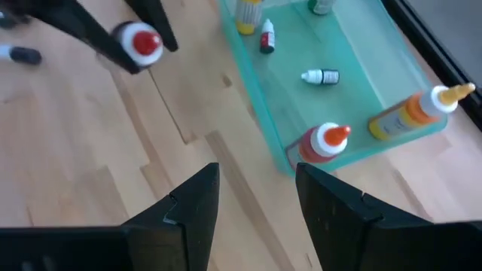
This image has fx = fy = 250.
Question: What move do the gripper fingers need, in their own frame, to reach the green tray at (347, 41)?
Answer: Right: 14.6 cm; up: 5.9 cm; forward: 28.1 cm.

